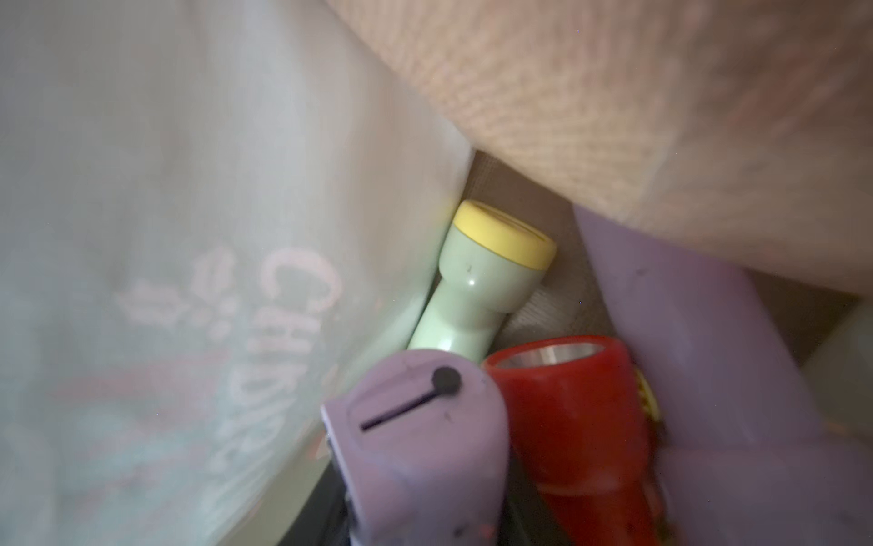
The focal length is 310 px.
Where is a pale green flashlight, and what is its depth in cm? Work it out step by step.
Pixel: (477, 289)
Opposite edges: (439, 274), (520, 307)
Size in pixels = sqrt((520 - 439)^2 + (307 - 274)^2) = 87 px
Real size ≈ 3.9 cm
Distance from the camera = focal length * real size / size in pixels = 310 * 3.9 / 87 = 13.9 cm
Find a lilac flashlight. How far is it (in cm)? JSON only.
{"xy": [415, 424], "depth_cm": 6.2}
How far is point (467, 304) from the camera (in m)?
0.138
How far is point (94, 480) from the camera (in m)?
0.070
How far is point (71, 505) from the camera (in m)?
0.068
